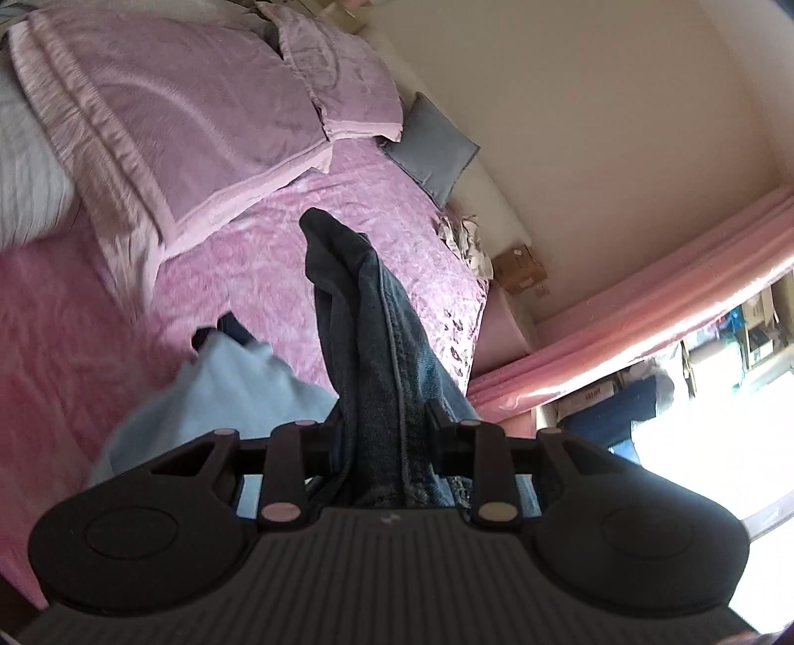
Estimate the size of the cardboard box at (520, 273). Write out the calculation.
Actual span ≈ 23.3 cm
Opposite edges: (507, 250), (528, 288)
Apparent span = √((528 − 507)² + (288 − 250)²) = 43 px
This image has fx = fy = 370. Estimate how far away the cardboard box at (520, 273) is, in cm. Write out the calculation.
Depth = focal length × actual span / apparent span = 370 × 23.3 / 43 = 200.5 cm
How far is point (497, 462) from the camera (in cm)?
7.9
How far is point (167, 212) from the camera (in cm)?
40.7
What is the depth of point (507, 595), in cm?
4.1
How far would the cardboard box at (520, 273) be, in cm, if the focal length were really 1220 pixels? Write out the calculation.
Depth = focal length × actual span / apparent span = 1220 × 23.3 / 43 = 661.1 cm
